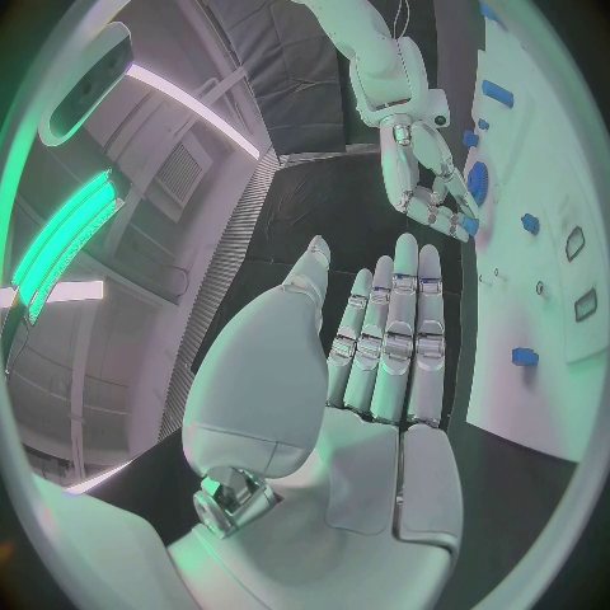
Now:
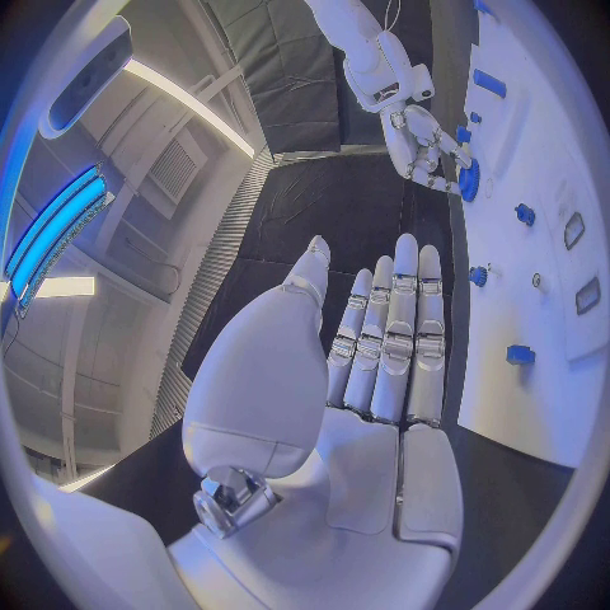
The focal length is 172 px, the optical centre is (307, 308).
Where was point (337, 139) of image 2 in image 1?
[342, 139]
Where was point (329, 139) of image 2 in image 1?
[335, 140]
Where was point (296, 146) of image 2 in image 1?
[302, 148]
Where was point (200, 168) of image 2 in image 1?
[205, 171]
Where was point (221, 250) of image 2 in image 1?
[229, 252]
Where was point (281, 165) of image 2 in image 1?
[287, 167]
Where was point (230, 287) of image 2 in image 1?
[239, 289]
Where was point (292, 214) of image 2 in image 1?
[299, 215]
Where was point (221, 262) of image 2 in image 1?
[228, 263]
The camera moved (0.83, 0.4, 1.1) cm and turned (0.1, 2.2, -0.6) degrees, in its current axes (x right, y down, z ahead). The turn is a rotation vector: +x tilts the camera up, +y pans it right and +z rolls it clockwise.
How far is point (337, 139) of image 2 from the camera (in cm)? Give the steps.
Same point in image 1: (342, 139)
Lens distortion: too large to triangulate
Depth by eye ≈ 102.0 cm
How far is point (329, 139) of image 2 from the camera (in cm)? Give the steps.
Same point in image 1: (335, 140)
Lens distortion: too large to triangulate
Depth by eye ≈ 103.3 cm
